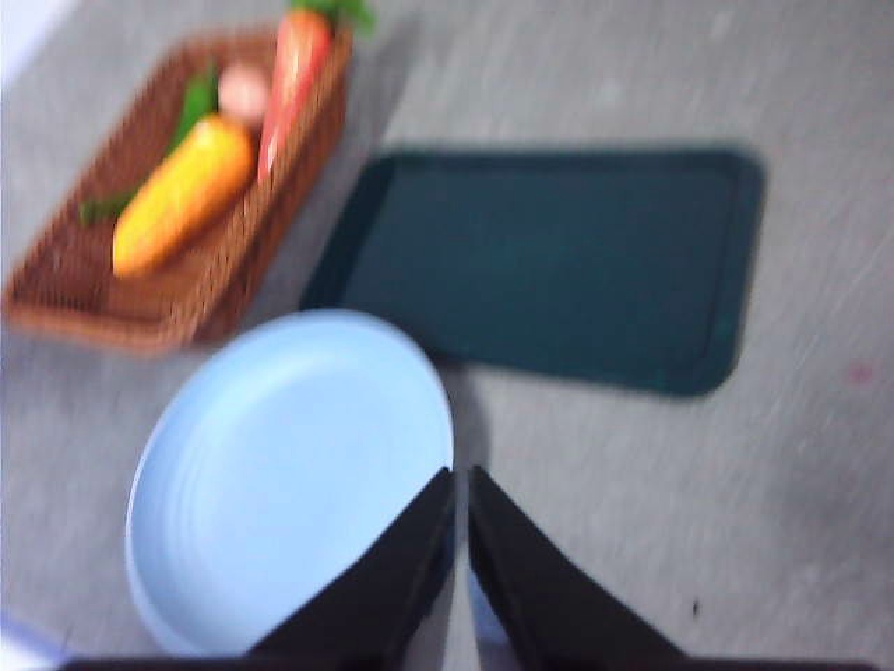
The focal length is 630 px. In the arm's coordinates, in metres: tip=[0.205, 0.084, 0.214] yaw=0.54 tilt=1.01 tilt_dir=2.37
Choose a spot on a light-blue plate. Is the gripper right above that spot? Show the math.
Light-blue plate: at (287, 455)
Going straight down, the gripper lands at: (627, 633)
Error right in the image ≈ -0.184 m
Error up in the image ≈ 0.105 m
Image right, in the arm's axes = (cos(yaw), sin(yaw)) = (cos(0.54), sin(0.54)) = (0.858, 0.514)
Image up, in the arm's axes = (-sin(yaw), cos(yaw)) = (-0.514, 0.858)
Move = error right * image right + error up * image up = -0.184 * (0.858, 0.514) + 0.105 * (-0.514, 0.858) = (-0.212, -0.004) m
New position = tip + move = (0.205, 0.084) + (-0.212, -0.004) = (-0.007, 0.080) m
Length of the move = sqrt((-0.212)^2 + (-0.004)^2) = 0.212 m
Lined up (within 0.02 m)? 0.212 >= 0.02, so no
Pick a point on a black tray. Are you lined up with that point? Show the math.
Black tray: at (591, 266)
Going straight down, the gripper lands at: (627, 633)
Error right in the image ≈ 0.009 m (as if seen from straight overhead; perspective puts the point's pixel left of the landing spot)
Error up in the image ≈ 0.190 m
Image right, in the arm's axes = (cos(yaw), sin(yaw)) = (cos(0.54), sin(0.54)) = (0.858, 0.514)
Image up, in the arm's axes = (-sin(yaw), cos(yaw)) = (-0.514, 0.858)
Move = error right * image right + error up * image up = 0.009 * (0.858, 0.514) + 0.190 * (-0.514, 0.858) = (-0.090, 0.168) m
New position = tip + move = (0.205, 0.084) + (-0.090, 0.168) = (0.115, 0.252) m
Length of the move = sqrt((-0.090)^2 + 0.168^2) = 0.191 m
Lined up (within 0.02 m)? 0.191 >= 0.02, so no
